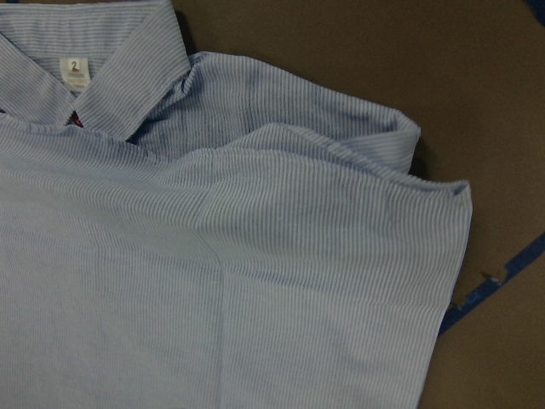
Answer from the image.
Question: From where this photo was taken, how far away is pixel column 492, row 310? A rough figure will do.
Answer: 27 centimetres

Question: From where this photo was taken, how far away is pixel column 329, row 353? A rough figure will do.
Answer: 29 centimetres

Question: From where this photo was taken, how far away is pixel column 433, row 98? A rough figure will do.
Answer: 25 centimetres

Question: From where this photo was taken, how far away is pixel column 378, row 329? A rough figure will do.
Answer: 27 centimetres

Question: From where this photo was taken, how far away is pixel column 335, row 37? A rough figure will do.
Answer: 25 centimetres

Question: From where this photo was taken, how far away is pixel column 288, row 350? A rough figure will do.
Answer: 30 centimetres

